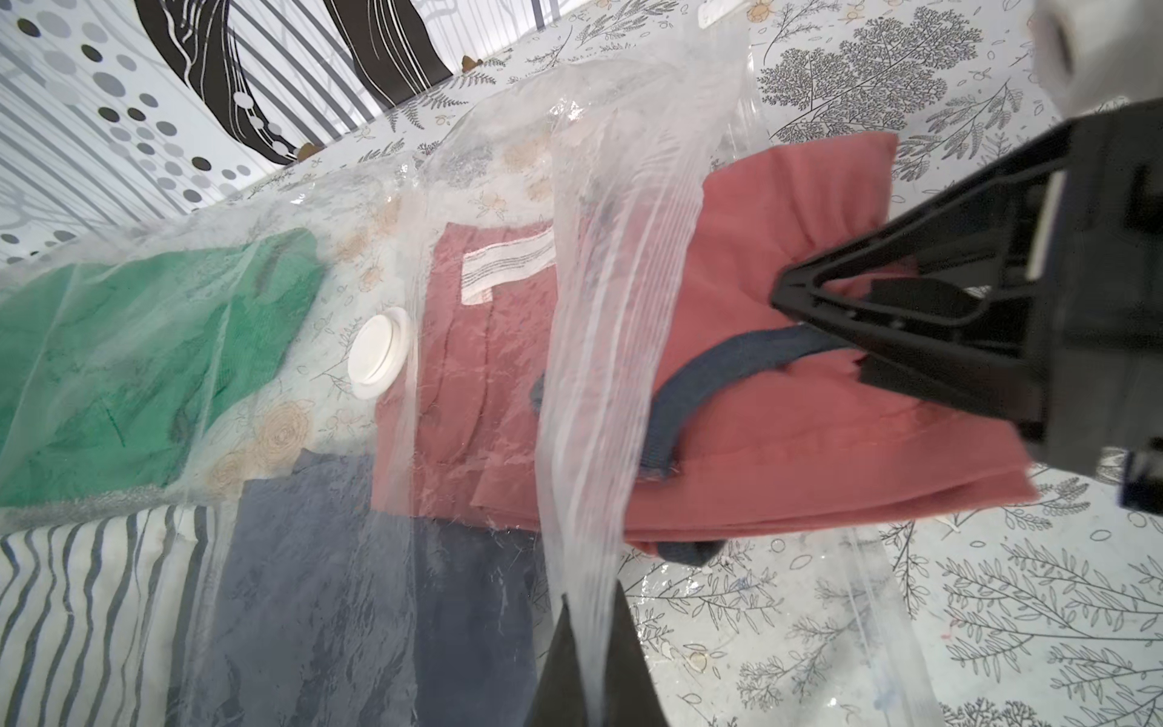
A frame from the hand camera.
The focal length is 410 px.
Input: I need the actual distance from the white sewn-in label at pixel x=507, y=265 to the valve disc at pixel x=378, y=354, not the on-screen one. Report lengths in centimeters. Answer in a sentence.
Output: Taking depth into account, the white sewn-in label at pixel x=507, y=265 and the valve disc at pixel x=378, y=354 are 9 cm apart.
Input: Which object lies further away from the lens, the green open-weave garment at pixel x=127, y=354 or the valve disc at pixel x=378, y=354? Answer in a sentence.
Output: When the green open-weave garment at pixel x=127, y=354 and the valve disc at pixel x=378, y=354 are compared by camera distance, the farther is the green open-weave garment.
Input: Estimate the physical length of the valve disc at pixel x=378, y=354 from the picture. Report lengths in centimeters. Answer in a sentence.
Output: A ruler laid along the valve disc at pixel x=378, y=354 would read about 6 cm.
